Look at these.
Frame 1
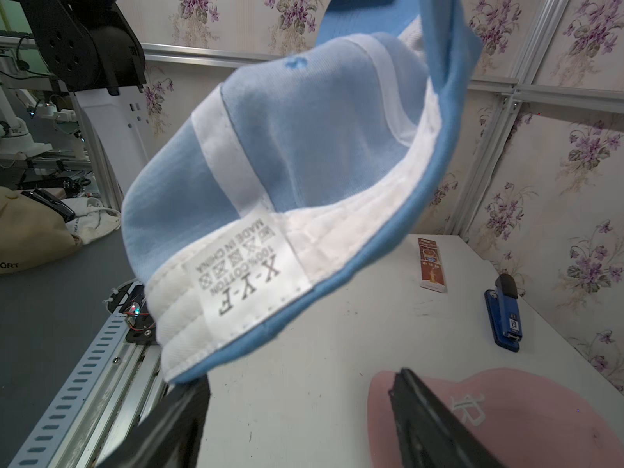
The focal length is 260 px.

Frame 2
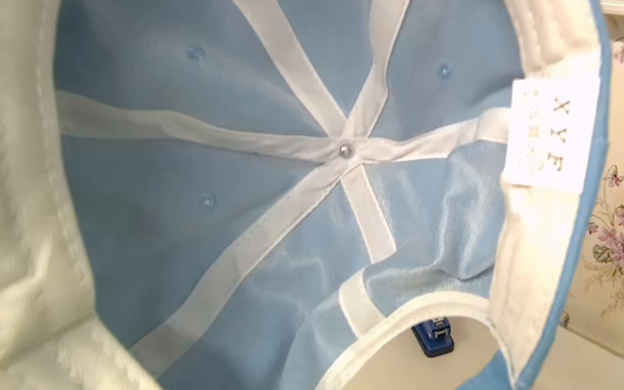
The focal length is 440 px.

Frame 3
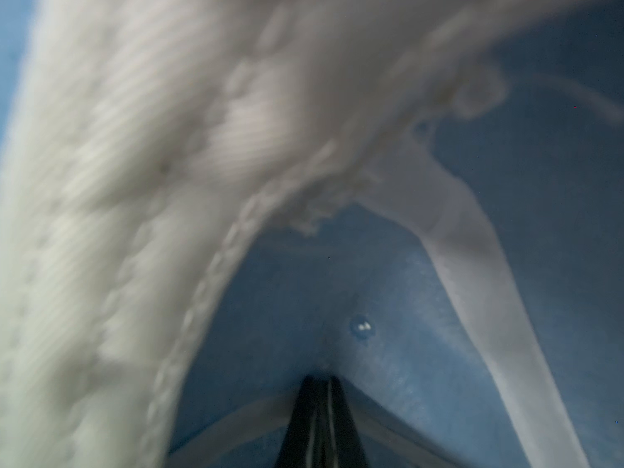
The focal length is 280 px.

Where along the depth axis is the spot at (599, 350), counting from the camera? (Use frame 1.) 51.4 cm.
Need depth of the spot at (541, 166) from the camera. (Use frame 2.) 12.8 cm.
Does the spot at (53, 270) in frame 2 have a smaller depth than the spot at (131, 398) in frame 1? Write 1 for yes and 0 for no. 1
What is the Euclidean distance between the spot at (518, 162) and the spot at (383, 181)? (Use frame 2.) 7.7 cm.
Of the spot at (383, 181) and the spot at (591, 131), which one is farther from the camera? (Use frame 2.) The spot at (383, 181).
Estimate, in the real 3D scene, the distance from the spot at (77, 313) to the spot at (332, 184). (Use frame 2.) 11.0 cm.
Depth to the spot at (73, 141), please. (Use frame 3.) 4.5 cm.
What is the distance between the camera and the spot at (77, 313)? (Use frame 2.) 13.2 cm.
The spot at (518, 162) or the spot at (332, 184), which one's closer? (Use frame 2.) The spot at (518, 162).
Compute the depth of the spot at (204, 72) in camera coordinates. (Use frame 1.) 59.0 cm.
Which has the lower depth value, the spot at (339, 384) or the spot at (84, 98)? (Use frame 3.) The spot at (84, 98).
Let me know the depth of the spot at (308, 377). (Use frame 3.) 9.1 cm.
